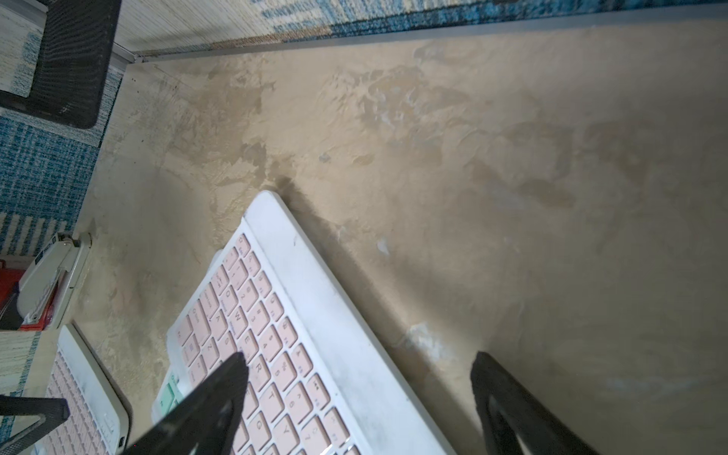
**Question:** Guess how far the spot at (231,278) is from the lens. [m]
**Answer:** 0.186 meters

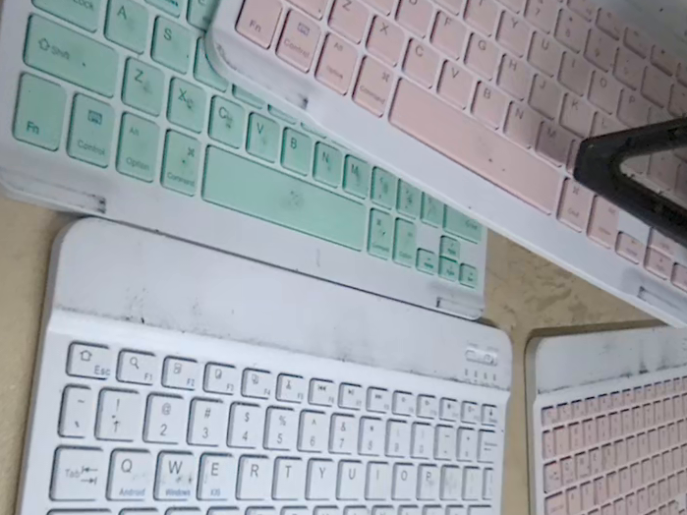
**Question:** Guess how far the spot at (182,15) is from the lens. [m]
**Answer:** 0.208 meters

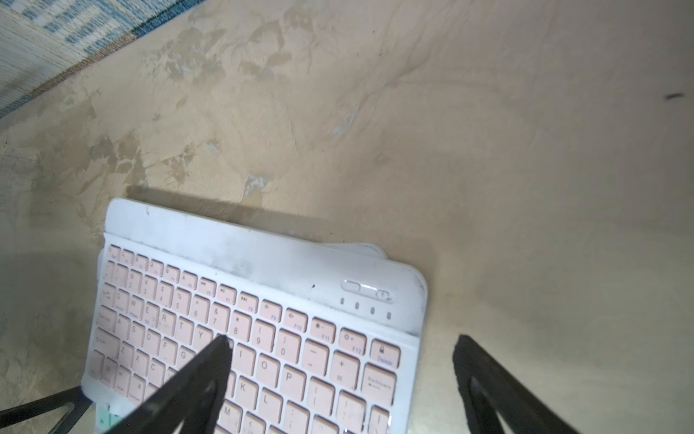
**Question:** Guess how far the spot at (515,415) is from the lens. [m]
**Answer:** 0.064 meters

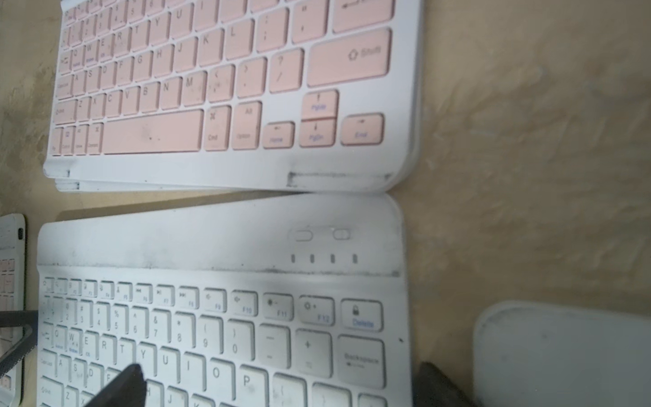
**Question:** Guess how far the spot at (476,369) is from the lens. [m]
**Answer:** 0.098 meters

